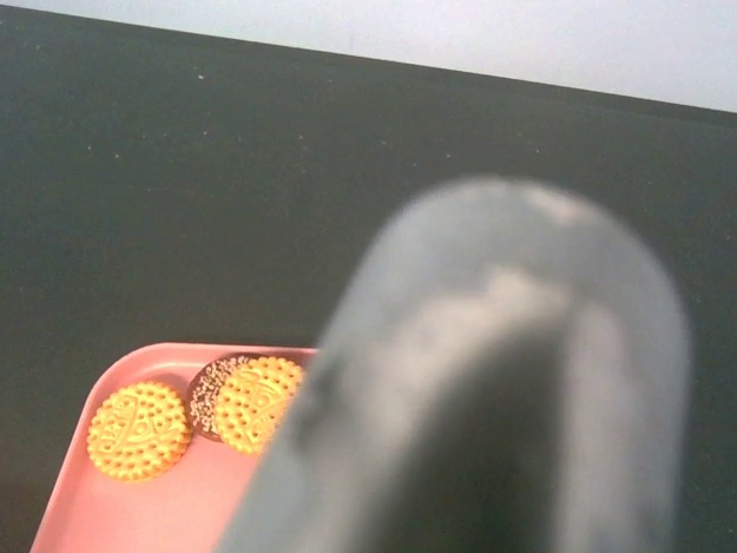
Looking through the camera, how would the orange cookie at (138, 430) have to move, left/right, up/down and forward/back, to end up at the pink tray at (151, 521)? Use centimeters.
right by 1.2 centimeters, then down by 4.0 centimeters, then back by 1.0 centimeters

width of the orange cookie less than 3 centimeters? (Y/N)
N

